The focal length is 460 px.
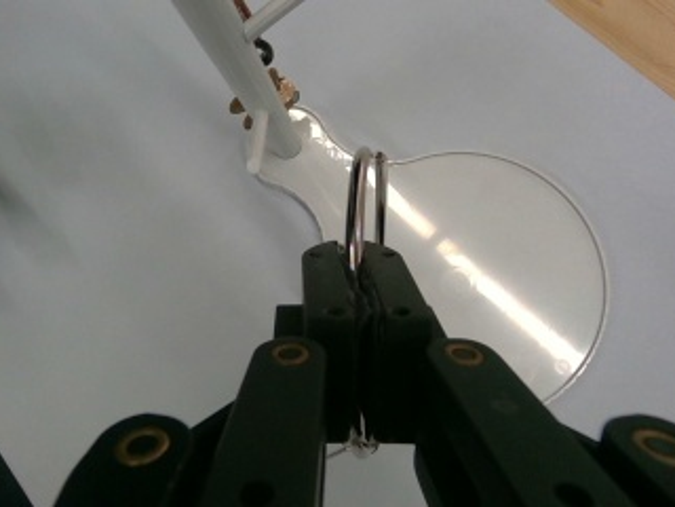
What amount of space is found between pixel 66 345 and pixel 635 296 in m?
0.384

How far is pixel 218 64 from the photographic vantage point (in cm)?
19.9

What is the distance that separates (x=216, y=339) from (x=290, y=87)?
0.173 meters

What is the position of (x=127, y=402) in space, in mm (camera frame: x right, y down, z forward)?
(-149, 106, 316)

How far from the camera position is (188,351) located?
31.5 cm

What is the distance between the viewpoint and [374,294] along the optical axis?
91 mm

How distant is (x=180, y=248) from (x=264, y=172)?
0.272ft

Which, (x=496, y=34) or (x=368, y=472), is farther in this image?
(x=496, y=34)

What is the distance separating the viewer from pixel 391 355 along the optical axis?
81 millimetres

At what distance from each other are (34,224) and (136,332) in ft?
0.404

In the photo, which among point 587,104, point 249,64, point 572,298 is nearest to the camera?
point 249,64

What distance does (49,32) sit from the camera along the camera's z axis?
364mm

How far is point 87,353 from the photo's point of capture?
0.324 metres

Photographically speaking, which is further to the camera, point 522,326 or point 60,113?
point 60,113

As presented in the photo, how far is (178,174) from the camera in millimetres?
333

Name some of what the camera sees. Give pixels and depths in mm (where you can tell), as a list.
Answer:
- double wire ring (365, 195)
- base plate (507, 263): 285 mm

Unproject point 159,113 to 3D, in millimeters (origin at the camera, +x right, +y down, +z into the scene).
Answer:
(-136, -107, 341)

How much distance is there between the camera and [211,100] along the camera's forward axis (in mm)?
337
